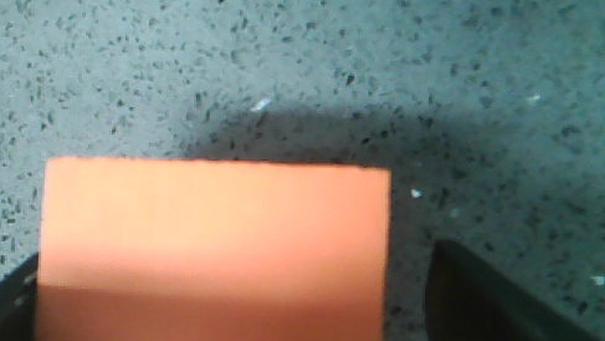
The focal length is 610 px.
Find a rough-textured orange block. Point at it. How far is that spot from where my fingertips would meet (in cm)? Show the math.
Where the fingertips would meet: pixel (258, 293), depth ≈ 11.7 cm
Rough-textured orange block: pixel (210, 291), depth ≈ 9.9 cm
Forward = object depth - fingertip depth = 9.9 - 11.7 = -1.8 cm
Right of the fingertips ≈ -0.8 cm
Down from the fingertips ≈ -0.5 cm
Total distance = √(forward² + right² + down²) = √((-1.8)² + (-0.8)² + (-0.5)²) = 2.0 cm
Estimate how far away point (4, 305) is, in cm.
9.1
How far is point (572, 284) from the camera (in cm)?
14.5
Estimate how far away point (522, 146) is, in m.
0.151
